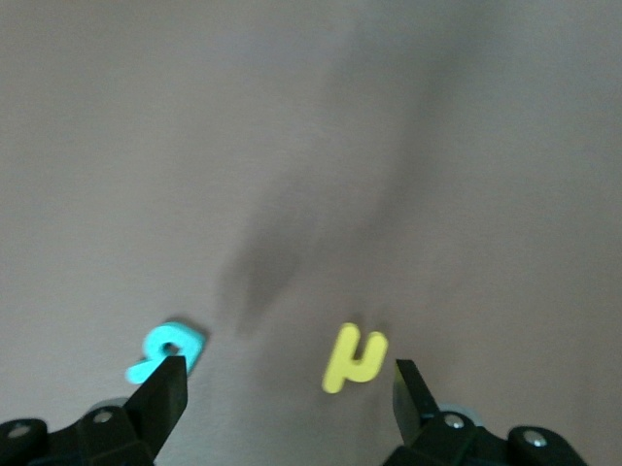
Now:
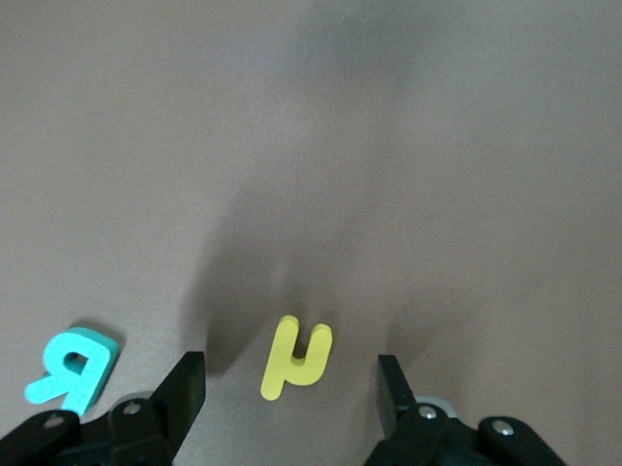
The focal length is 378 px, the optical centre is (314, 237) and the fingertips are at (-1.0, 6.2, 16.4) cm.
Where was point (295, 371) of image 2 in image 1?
[353, 369]
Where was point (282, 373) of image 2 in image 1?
[341, 370]
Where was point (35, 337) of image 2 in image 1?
[136, 328]
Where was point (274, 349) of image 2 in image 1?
[335, 350]
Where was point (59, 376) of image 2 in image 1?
[156, 361]
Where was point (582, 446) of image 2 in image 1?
[584, 441]
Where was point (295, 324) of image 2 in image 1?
[355, 330]
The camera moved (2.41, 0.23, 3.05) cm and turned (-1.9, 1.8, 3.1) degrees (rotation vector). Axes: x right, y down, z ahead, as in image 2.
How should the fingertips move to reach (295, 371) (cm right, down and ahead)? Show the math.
Same point in image 1: (353, 369)
Lens distortion: small
Without the rotation = (353, 369) rotated by (1.9, -1.8, -3.1) degrees = (347, 353)
Disparity in x = 347 - 295 = 52 px
Pixels from centre = 347 - 314 = 33 px
Depth = (focal length × move right - pixels from centre × move ahead) / disparity = (378 × 2.41 - 33 × 3.05) / 52 = (910.98 - 100.65) / 52 = 810.33 / 52 = 15.6 cm
Right of the camera = (x - centre x) × depth / focal length = (295 - 314) × 15.6 / 378 = -0.8 cm
Down from the camera = (y - centre y) × depth / focal length = (371 - 237) × 15.6 / 378 = 5.5 cm
From the fingertips = (right, down, depth) - fingertips = (-0.8, 5.5, 15.6) - (-1.0, 6.2, 16.4) = (0.2, -0.7, -0.8) cm
Between the fingers? yes
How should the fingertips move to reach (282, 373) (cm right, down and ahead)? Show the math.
Same point in image 1: (341, 370)
Lens distortion: small
Without the rotation = (341, 370) rotated by (1.9, -1.8, -3.1) degrees = (336, 355)
Disparity in x = 336 - 282 = 54 px
Pixels from centre = 336 - 314 = 22 px
Depth = (focal length × move right - pixels from centre × move ahead) / disparity = (378 × 2.41 - 22 × 3.05) / 54 = (910.98 - 67.1) / 54 = 843.88 / 54 = 15.6 cm
Right of the camera = (x - centre x) × depth / focal length = (282 - 314) × 15.6 / 378 = -1.3 cm
Down from the camera = (y - centre y) × depth / focal length = (373 - 237) × 15.6 / 378 = 5.6 cm
From the fingertips = (right, down, depth) - fingertips = (-1.3, 5.6, 15.6) - (-1.0, 6.2, 16.4) = (-0.3, -0.6, -0.8) cm
Between the fingers? yes
